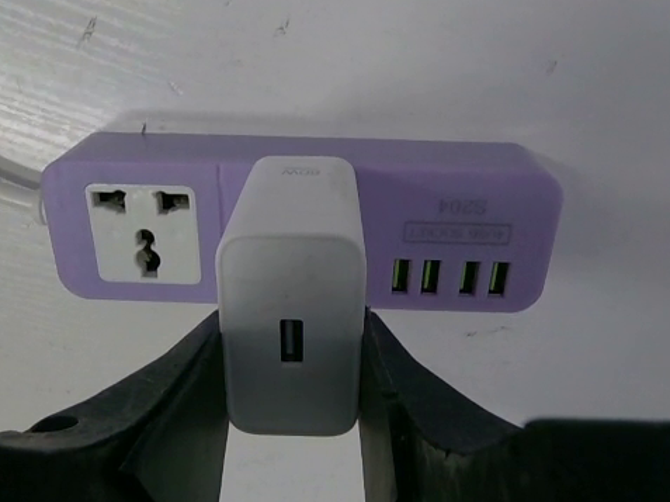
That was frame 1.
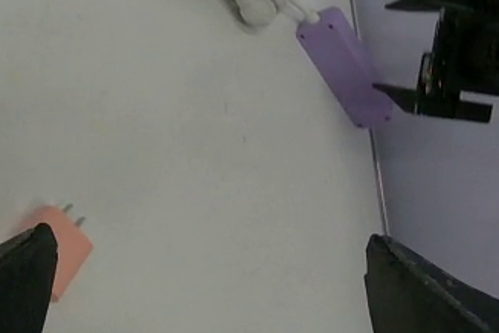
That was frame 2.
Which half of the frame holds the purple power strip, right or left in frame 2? right
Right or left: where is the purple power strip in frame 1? right
